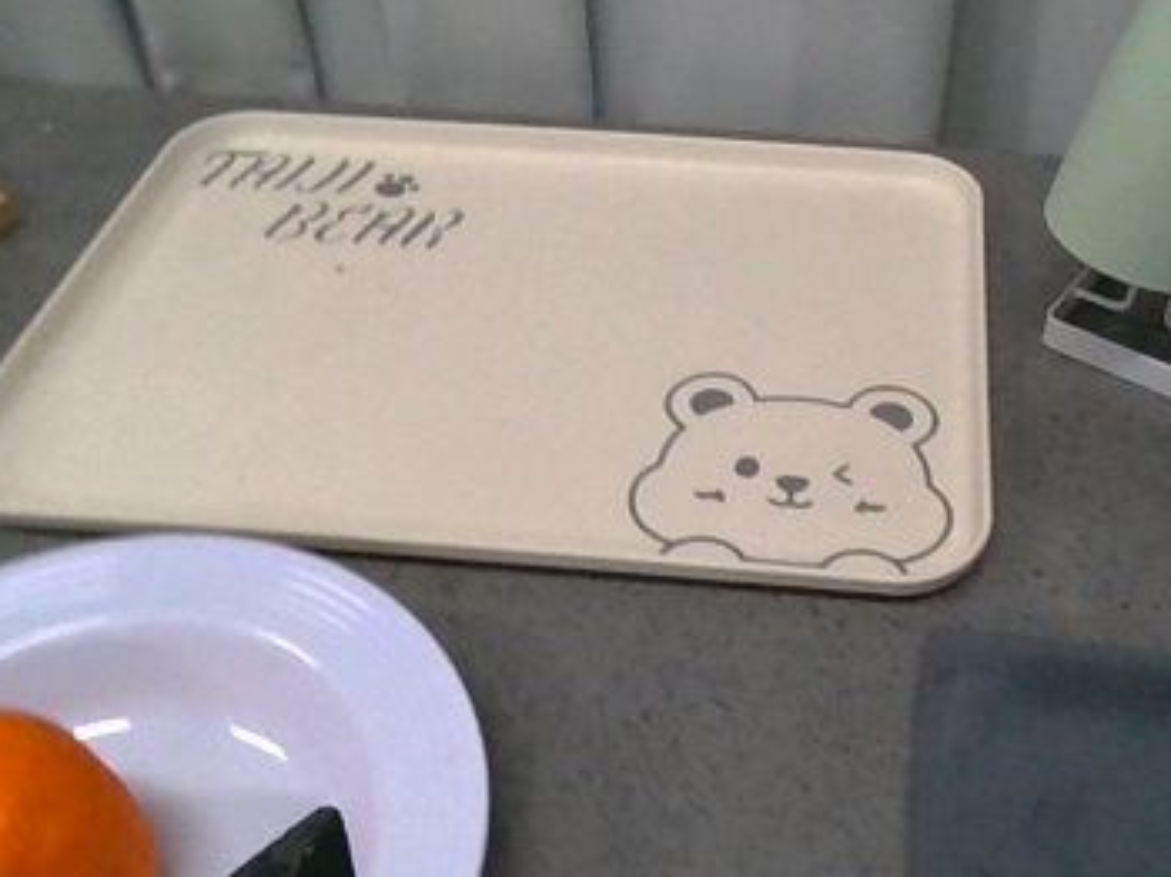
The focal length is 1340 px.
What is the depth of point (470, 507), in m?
0.480
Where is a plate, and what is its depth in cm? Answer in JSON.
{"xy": [476, 343], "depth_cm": 54.6}
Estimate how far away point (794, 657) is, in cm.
43.7
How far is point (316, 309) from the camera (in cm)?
56.1
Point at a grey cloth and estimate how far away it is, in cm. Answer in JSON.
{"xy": [1122, 838], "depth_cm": 38.2}
